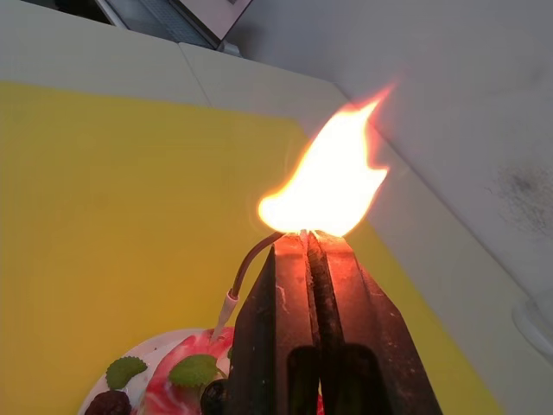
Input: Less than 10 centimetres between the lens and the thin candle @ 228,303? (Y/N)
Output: N
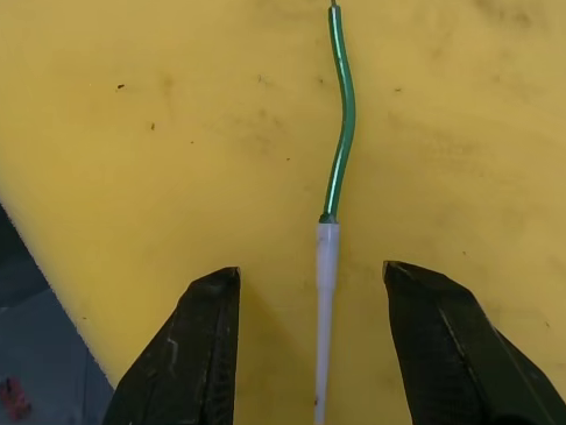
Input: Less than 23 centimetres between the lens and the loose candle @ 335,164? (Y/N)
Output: Y
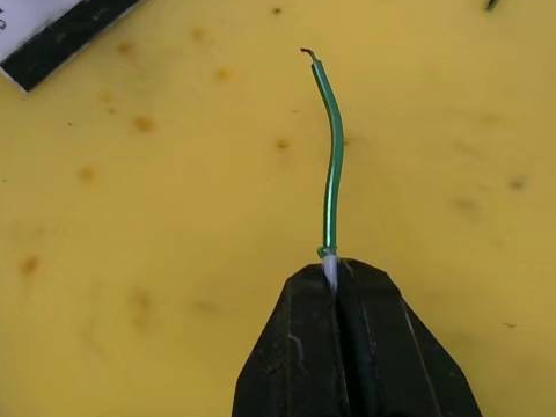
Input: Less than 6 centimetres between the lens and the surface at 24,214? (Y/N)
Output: N
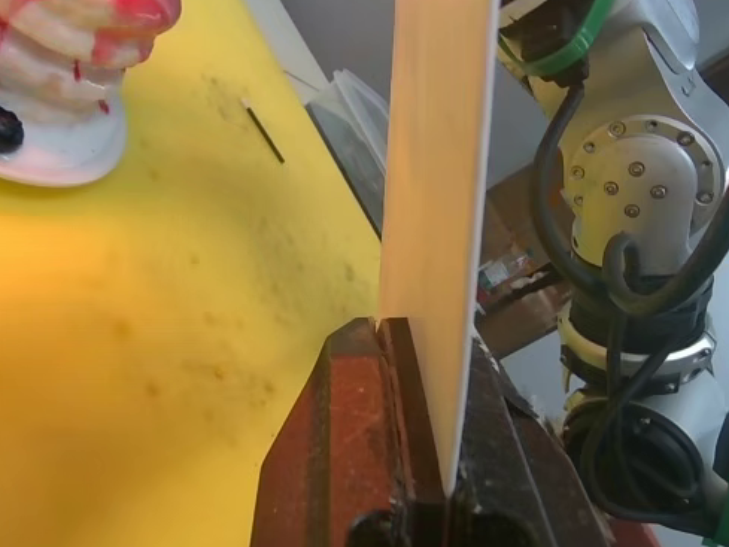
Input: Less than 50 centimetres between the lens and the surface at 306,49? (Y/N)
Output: N
